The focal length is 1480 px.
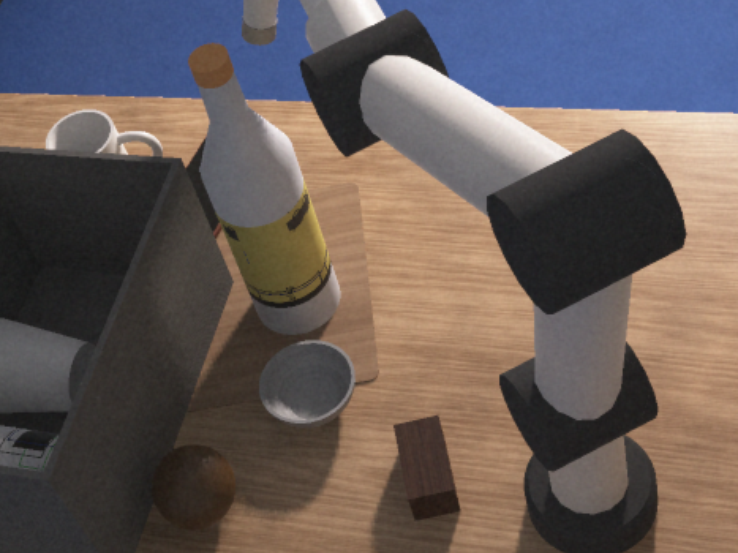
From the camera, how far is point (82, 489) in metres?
1.080

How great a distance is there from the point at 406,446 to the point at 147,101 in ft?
1.721

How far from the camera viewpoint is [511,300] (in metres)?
1.261

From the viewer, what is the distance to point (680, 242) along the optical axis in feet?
2.625

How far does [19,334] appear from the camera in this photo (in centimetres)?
123.3

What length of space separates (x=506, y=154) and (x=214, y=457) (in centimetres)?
42.9

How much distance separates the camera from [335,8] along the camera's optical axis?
1.021m

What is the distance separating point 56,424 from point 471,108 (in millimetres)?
551

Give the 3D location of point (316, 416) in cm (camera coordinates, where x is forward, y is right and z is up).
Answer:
(121.9, -4.3, -11.5)

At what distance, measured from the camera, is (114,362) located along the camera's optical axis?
1.111 metres

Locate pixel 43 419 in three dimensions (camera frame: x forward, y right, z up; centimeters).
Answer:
(126.9, -28.2, -12.4)

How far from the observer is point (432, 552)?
1.134 metres

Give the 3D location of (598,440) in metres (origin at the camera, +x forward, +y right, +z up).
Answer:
(0.994, 0.151, -0.108)

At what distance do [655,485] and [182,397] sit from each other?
395mm

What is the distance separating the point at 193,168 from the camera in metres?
1.410

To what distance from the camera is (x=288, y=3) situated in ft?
9.562
